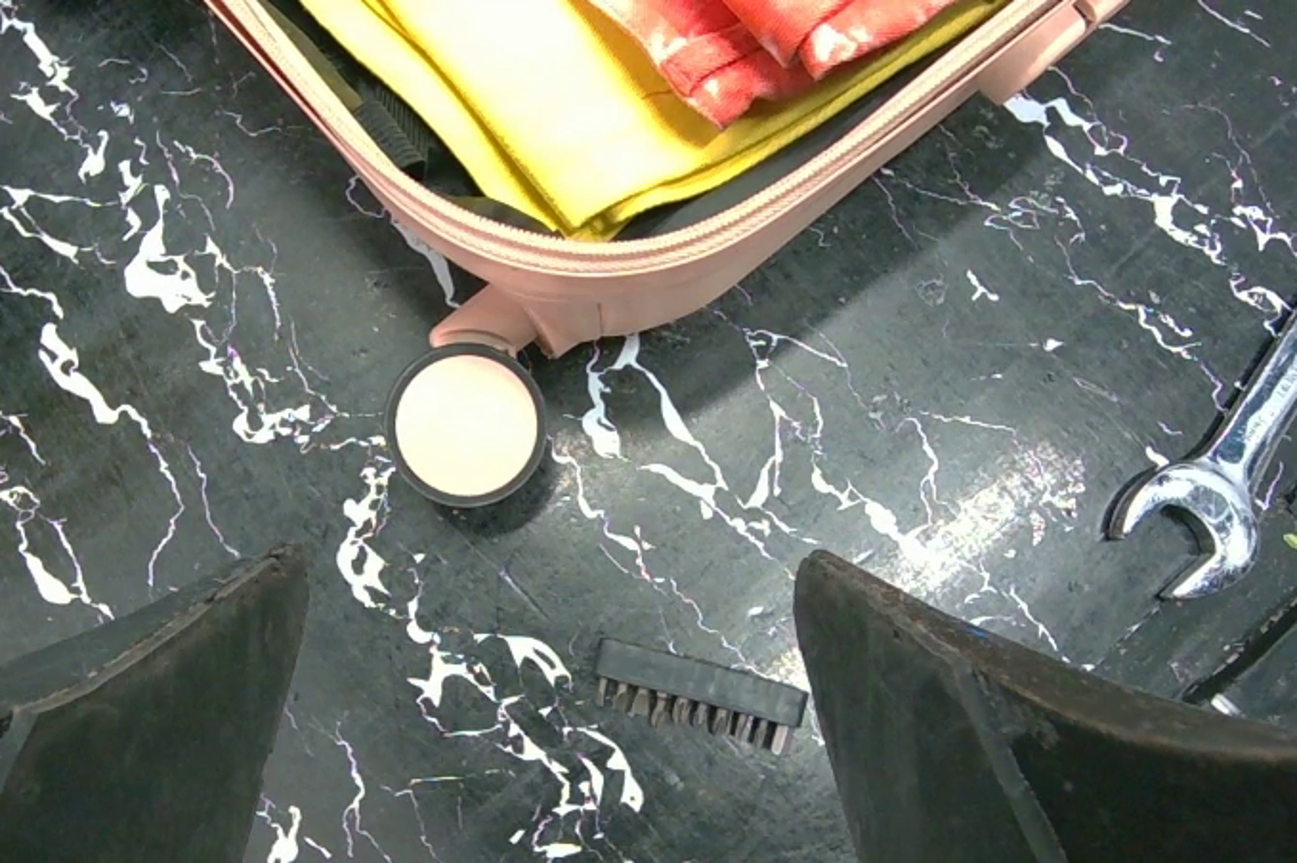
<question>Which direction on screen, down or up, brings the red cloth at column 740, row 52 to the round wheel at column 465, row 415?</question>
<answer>down</answer>
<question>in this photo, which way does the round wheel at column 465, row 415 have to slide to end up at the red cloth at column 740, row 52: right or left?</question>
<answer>right</answer>
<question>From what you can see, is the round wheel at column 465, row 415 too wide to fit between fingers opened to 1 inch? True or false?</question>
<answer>true</answer>
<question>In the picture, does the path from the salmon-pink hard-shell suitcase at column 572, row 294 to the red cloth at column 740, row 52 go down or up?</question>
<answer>up</answer>
